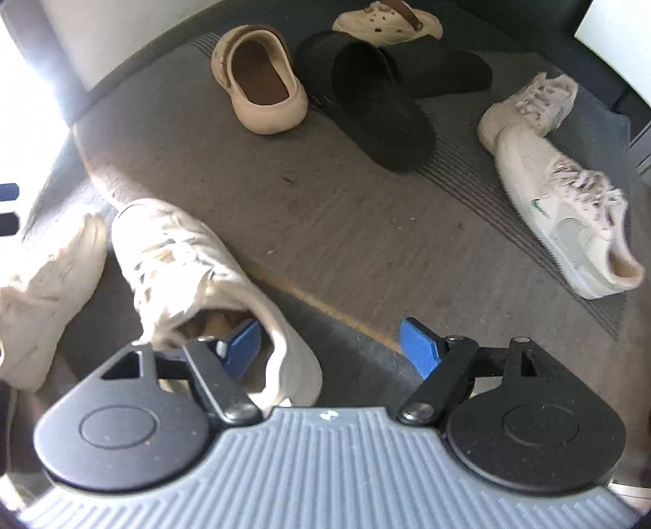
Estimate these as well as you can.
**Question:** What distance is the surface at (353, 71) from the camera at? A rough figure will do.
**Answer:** 35 cm

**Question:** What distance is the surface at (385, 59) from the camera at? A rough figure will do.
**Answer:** 35 cm

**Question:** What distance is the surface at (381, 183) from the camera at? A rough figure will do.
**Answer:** 36 cm

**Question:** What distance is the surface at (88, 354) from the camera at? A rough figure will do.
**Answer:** 26 cm

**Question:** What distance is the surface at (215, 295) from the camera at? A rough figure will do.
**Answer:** 20 cm

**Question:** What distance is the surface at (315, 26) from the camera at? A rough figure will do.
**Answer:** 50 cm

